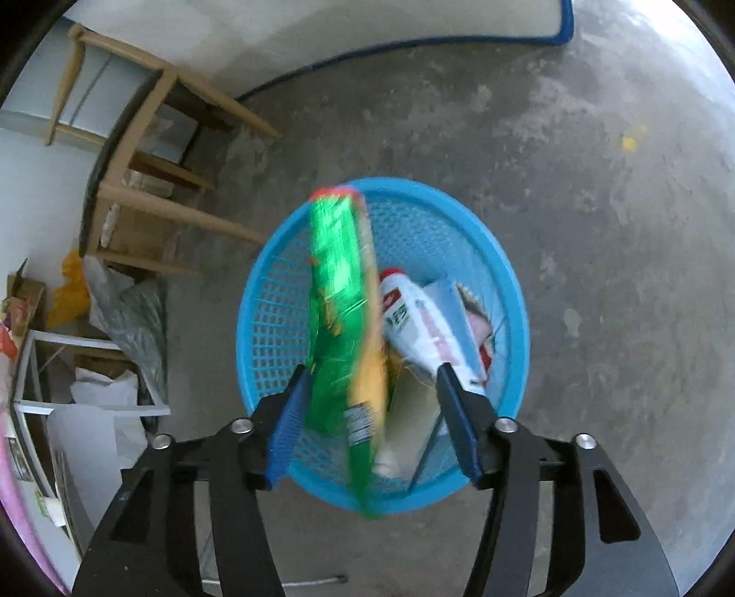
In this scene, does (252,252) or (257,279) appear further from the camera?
(252,252)

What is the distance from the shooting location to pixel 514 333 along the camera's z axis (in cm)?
15.3

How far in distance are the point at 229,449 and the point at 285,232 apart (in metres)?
0.23

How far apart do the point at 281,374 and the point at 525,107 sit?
1.781ft

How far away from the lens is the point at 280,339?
27.9 cm

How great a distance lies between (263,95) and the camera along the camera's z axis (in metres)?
0.80

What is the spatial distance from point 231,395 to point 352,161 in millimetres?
606

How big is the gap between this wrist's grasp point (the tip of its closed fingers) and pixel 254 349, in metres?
0.17

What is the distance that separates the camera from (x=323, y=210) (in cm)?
12.2

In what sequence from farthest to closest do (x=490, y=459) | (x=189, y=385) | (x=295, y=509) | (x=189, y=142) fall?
(x=189, y=142) > (x=189, y=385) > (x=295, y=509) > (x=490, y=459)

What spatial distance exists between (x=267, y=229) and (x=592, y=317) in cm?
65.0

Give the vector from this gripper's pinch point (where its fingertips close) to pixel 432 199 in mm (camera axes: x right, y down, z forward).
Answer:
(37, -104, 49)

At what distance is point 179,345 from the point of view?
0.80 m

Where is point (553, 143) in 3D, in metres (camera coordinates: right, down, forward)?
(0.277, -0.246, 0.324)

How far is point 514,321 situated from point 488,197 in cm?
28.8

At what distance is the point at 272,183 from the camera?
0.63m

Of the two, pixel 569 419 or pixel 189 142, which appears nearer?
pixel 569 419

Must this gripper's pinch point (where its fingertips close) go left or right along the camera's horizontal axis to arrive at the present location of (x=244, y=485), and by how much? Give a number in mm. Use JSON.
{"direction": "left", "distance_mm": 32}

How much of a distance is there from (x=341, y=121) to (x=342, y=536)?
0.89 meters

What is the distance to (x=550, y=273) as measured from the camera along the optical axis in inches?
12.62

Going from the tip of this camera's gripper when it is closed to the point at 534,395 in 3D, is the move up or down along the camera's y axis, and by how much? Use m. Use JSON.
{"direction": "down", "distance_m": 0.086}

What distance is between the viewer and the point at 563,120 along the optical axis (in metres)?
0.31

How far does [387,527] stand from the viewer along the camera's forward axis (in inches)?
14.95

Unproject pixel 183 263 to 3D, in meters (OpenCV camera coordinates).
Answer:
(-0.708, -0.139, 0.862)

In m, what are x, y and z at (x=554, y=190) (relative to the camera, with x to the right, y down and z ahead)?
(0.257, -0.159, 0.323)

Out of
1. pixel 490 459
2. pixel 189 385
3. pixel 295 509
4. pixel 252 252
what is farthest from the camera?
pixel 189 385

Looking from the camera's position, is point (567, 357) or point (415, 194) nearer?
point (415, 194)
